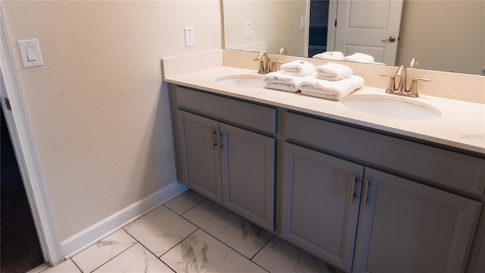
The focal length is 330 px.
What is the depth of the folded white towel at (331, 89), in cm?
153.1
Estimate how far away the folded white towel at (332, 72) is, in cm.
163.5
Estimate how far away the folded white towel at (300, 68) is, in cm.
177.1
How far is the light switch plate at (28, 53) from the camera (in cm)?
140.5
